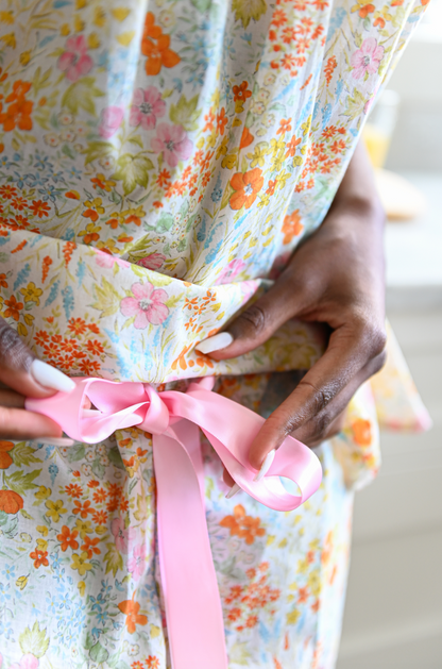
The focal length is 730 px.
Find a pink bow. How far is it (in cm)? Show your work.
Location: (187, 488)
Edge pixels: (149, 384), (225, 667)
Apparent span = sqrt((225 - 149)**2 + (667 - 384)**2) = 293 px
Physical span ~ 16.5 cm
Depth = focal length * physical span / apparent span = 730 * 16.5 / 293 = 41.1 cm
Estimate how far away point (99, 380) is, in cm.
37.0
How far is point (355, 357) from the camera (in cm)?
43.7
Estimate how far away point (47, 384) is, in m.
0.352
